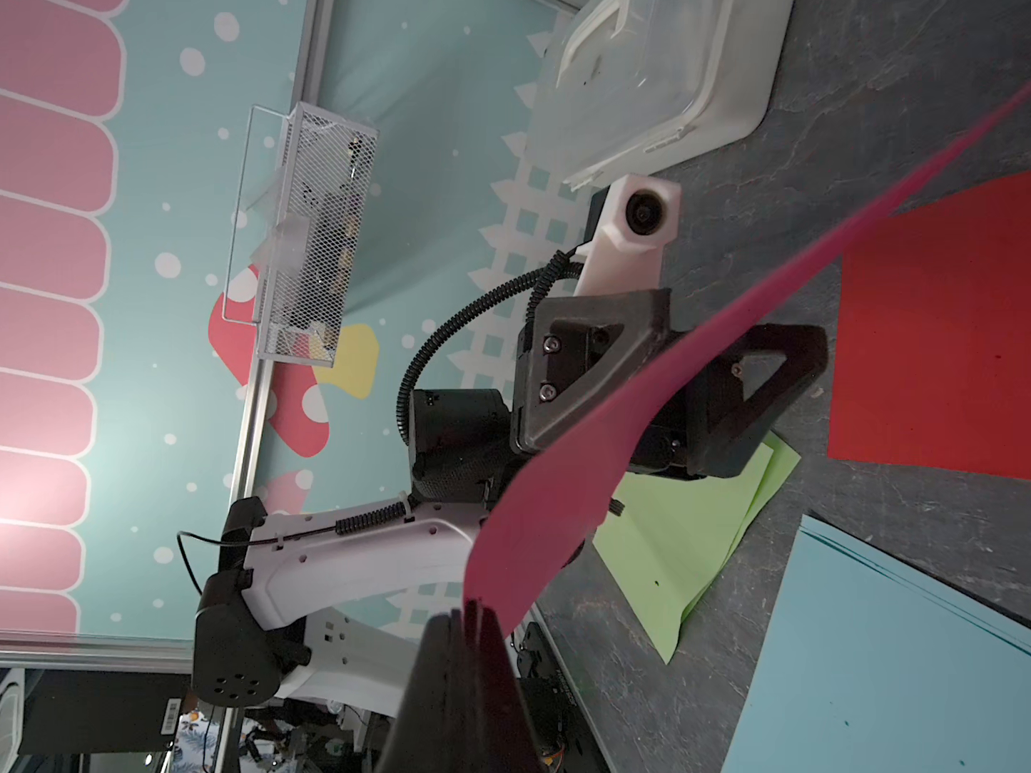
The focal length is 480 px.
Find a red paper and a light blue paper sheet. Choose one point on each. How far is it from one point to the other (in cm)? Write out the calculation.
Red paper: pixel (995, 292), depth ≈ 25.5 cm
Light blue paper sheet: pixel (919, 713), depth ≈ 25.4 cm
Difference across the image ≈ 21.3 cm
Depth difference = 25.5 − 25.4 = 0.1 cm
Distance = √(difference across the image² + depth difference²) = √(21.3² + 0.1²) = 21.3 cm
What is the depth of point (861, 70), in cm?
34.5
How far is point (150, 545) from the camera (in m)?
0.721
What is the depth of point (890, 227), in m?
0.310
